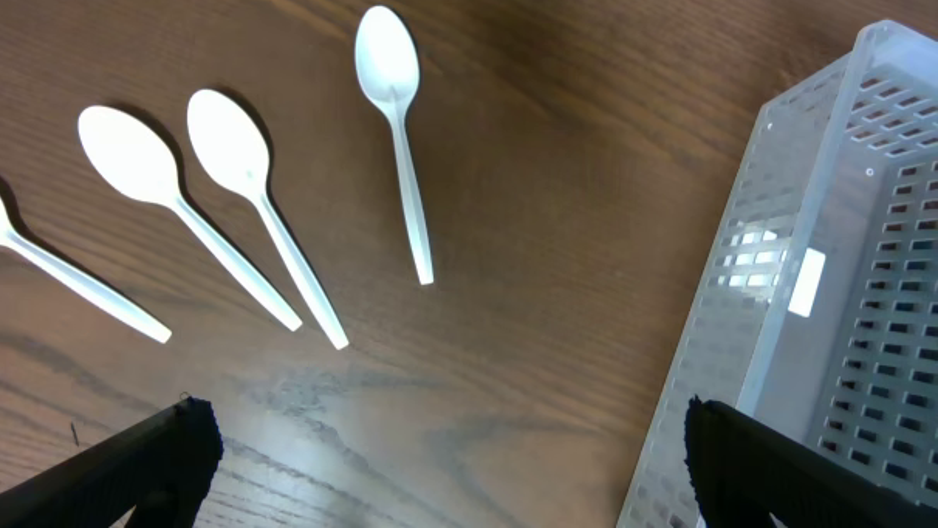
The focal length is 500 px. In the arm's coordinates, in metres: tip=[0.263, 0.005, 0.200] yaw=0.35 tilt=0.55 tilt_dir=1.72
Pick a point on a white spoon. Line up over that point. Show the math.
White spoon: at (130, 157)
Spot straight below the gripper: (400, 335)
Offset right in the image ≈ -0.156 m
Offset up in the image ≈ 0.101 m
Image right, in the arm's axes = (cos(yaw), sin(yaw)) = (cos(0.35), sin(0.35)) = (0.939, 0.343)
Image up, in the arm's axes = (-sin(yaw), cos(yaw)) = (-0.343, 0.939)
Move = offset right · image right + offset up · image up = -0.156 · (0.939, 0.343) + 0.101 · (-0.343, 0.939) = (-0.181, 0.041) m
Goal = tip + move = (0.263, 0.005) + (-0.181, 0.041) = (0.082, 0.046) m
Distance to move = √((-0.181)² + 0.041²) = 0.186 m
Lined up before moving (within 0.02 m)? 0.186 ≥ 0.02, so no
